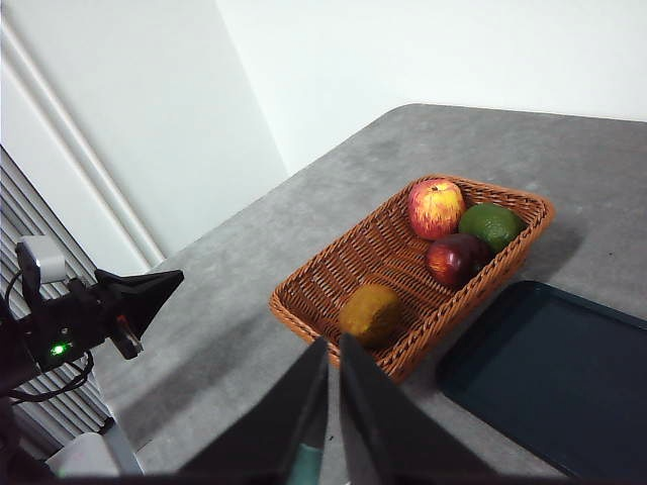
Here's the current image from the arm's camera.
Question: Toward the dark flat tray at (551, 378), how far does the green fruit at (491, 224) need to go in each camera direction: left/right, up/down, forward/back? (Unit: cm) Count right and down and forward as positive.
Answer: +1.8, +13.7, -9.4

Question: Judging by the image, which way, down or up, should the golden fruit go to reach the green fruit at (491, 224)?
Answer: up

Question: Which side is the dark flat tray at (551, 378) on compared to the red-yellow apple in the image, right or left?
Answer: right

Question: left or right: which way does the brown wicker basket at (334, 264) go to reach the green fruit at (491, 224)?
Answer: right

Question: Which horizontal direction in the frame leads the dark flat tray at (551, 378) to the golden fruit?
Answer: left

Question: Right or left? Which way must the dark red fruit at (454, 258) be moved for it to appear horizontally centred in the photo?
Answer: left

